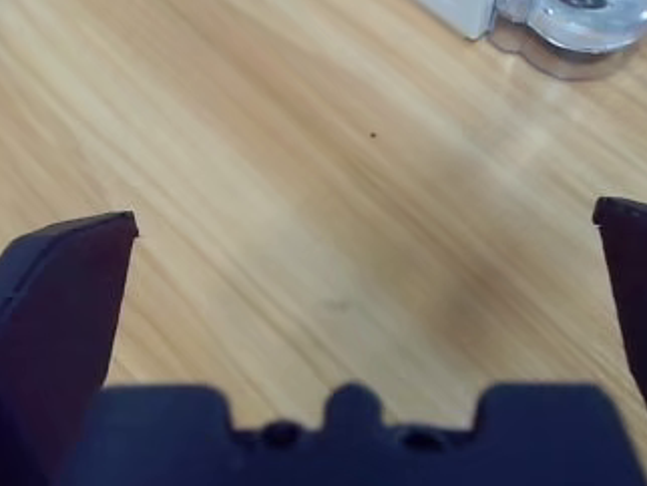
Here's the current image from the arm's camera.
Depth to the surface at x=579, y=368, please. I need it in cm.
26.4 centimetres
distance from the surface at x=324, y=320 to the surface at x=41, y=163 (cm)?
17.9 centimetres
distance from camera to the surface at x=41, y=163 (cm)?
33.0 centimetres
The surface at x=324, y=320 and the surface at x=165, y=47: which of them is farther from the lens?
the surface at x=165, y=47
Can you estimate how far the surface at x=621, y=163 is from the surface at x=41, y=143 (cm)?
30.5 centimetres
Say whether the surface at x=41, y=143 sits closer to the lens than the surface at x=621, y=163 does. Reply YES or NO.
NO
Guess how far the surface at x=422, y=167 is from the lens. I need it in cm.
30.2 centimetres
